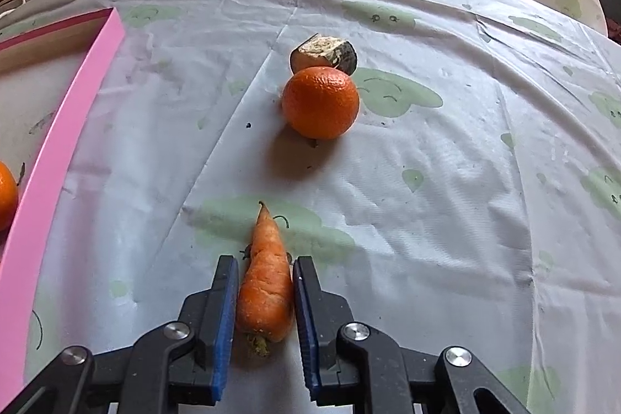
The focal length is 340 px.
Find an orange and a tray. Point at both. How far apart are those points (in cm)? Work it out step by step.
Orange: at (319, 101), depth ≈ 15.7 cm
Tray: at (37, 81), depth ≈ 24.0 cm
Offset in the image plane ≈ 22.8 cm
Depth offset = 24.0 − 15.7 = 8.3 cm
Straight-line distance = √(offset in the image plane² + depth offset²) = √(22.8² + 8.3²) = 24.3 cm
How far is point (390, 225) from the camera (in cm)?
14.3
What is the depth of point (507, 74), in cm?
20.1
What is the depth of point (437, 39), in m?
0.229
